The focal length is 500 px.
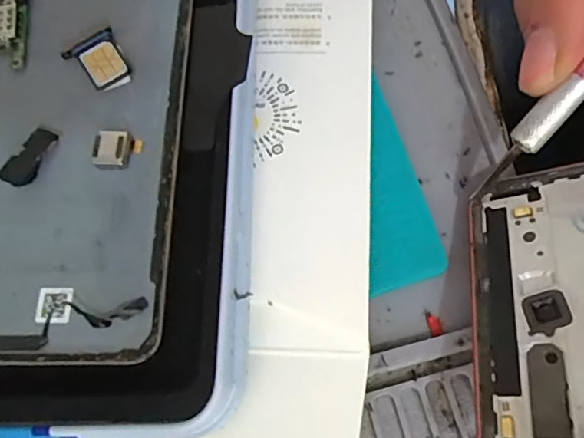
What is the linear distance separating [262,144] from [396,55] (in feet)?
0.17

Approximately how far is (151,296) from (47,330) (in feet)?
0.08

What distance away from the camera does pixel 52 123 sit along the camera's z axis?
5.25 inches

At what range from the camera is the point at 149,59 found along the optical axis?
0.449 ft

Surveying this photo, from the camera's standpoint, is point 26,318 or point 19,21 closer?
point 26,318

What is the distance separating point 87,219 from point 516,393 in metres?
0.11

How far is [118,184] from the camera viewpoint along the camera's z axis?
4.96 inches

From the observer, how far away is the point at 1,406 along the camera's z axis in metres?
0.11

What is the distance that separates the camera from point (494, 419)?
107mm

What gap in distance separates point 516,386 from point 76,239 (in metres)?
0.11

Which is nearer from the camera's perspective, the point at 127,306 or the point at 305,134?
the point at 127,306

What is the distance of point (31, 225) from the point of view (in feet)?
0.41

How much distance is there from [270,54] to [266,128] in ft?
0.08

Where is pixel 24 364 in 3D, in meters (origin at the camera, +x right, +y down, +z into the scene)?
(-0.059, 0.032, 0.114)

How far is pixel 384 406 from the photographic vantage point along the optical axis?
0.12 m

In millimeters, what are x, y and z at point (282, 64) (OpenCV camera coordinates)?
(-3, -45, 147)

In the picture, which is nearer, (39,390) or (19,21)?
(39,390)

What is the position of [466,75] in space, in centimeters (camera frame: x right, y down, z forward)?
(5.3, -4.3, 14.9)

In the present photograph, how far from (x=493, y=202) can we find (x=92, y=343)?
0.347ft

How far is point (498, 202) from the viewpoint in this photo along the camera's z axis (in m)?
0.13

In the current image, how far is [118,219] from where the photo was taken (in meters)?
0.12
